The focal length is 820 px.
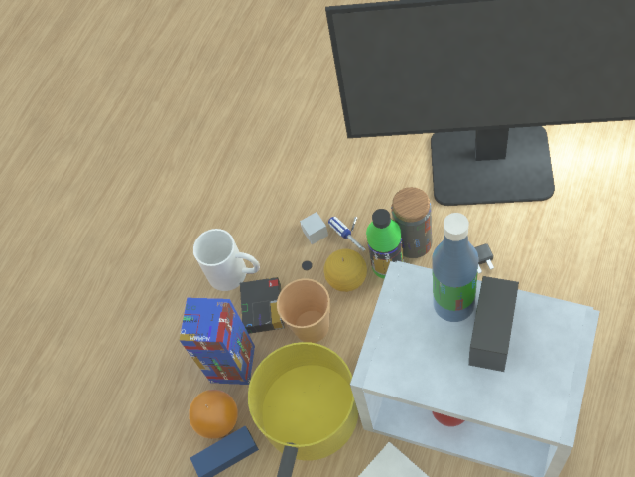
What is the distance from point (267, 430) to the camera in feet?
4.474

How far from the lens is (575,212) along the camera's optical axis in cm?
148.7

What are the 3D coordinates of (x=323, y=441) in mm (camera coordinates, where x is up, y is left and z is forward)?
(-309, -10, 1256)

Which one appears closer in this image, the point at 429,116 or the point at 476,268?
the point at 476,268

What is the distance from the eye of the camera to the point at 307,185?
1.592 metres

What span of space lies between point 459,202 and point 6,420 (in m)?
0.896

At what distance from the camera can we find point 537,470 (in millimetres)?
1263

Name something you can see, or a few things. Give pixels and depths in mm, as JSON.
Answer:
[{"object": "box", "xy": [217, 340], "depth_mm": 1242}, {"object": "bottle", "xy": [454, 271], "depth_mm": 1048}, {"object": "screwdriver", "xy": [343, 232], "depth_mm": 1510}, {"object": "jar", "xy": [413, 221], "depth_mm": 1368}]

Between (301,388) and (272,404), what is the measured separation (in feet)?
0.183

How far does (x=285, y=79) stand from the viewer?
1.727 m

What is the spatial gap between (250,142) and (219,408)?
22.66 inches

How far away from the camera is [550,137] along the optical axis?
1.571 metres

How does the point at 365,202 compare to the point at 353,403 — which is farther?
the point at 365,202

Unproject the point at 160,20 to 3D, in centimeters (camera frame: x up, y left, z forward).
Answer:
(49.2, 35.5, 186.0)

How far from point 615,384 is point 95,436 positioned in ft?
2.847

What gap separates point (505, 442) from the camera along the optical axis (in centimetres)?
128.9

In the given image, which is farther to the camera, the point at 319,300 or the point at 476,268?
the point at 319,300

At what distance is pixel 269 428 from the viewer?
4.478 feet
